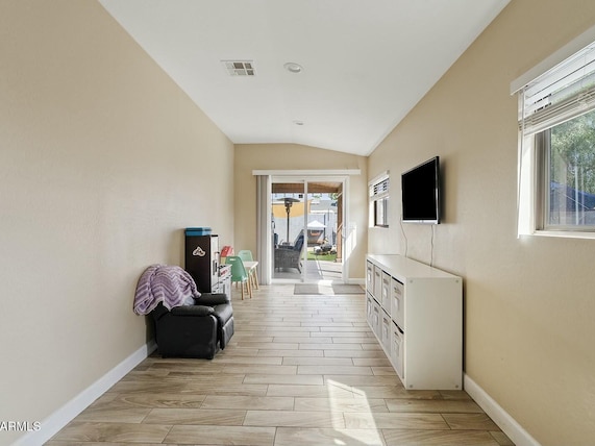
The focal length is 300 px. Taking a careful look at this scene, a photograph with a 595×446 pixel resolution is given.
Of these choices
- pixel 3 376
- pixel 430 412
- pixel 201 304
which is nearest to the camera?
pixel 3 376

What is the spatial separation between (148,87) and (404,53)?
95.2 inches

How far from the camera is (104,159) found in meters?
2.35

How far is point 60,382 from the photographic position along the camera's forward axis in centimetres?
191

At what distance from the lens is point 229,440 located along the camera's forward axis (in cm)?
181

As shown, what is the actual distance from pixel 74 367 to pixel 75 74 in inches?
77.5

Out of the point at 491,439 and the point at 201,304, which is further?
the point at 201,304

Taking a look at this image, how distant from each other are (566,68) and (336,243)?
5.19 metres

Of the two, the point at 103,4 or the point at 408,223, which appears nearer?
the point at 103,4

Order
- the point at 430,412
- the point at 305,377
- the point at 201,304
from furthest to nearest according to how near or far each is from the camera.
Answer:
1. the point at 201,304
2. the point at 305,377
3. the point at 430,412

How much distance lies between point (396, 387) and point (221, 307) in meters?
1.83

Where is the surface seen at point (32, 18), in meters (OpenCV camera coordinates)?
(-1.50, -1.16, 1.72)

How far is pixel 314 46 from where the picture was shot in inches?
106

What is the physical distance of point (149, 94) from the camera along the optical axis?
9.78 feet

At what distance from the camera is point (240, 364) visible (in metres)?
2.78

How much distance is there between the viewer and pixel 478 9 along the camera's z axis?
198 centimetres

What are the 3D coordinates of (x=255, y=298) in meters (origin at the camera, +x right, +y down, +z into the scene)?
(-0.72, 1.31, 5.22)

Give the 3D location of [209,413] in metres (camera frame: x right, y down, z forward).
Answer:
(-0.60, 1.30, 2.07)

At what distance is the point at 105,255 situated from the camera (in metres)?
2.36

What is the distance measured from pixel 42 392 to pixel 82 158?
1479 millimetres

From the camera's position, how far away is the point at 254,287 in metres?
5.99

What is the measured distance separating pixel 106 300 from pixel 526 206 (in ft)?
9.75

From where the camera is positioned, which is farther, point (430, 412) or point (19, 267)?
point (430, 412)
